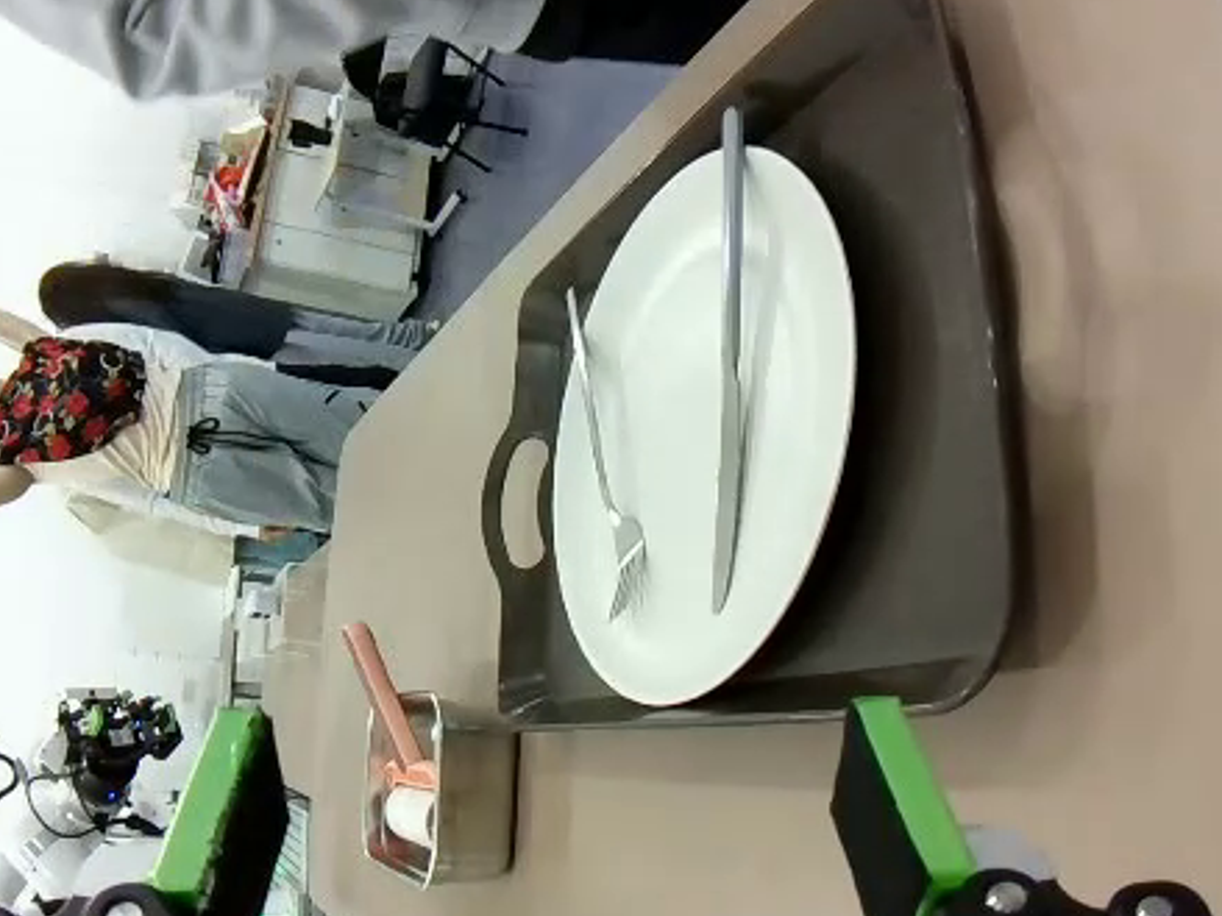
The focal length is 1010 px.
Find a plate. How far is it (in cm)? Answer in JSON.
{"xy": [789, 335], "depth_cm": 39.9}
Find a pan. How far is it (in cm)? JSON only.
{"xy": [441, 803], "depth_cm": 58.0}
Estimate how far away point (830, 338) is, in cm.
36.8
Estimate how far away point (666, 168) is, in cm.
50.2
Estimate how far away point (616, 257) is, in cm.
53.8
